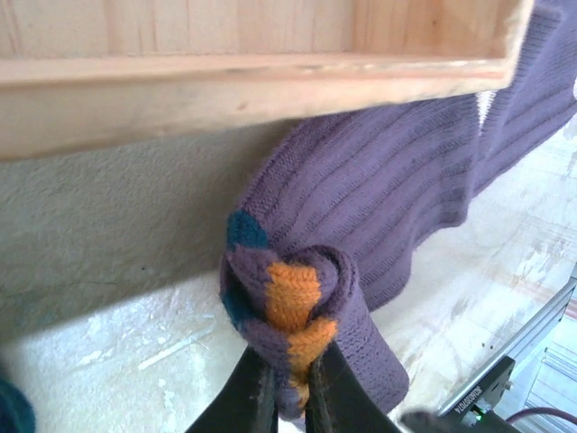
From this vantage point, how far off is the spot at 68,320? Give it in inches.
3.4 in

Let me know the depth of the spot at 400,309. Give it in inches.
7.7 in

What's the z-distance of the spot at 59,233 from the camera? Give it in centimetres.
7.9 cm

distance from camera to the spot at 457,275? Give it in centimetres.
22.8 cm

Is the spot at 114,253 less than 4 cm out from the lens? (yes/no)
no

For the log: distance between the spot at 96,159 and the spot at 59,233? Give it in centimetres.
1.9 cm

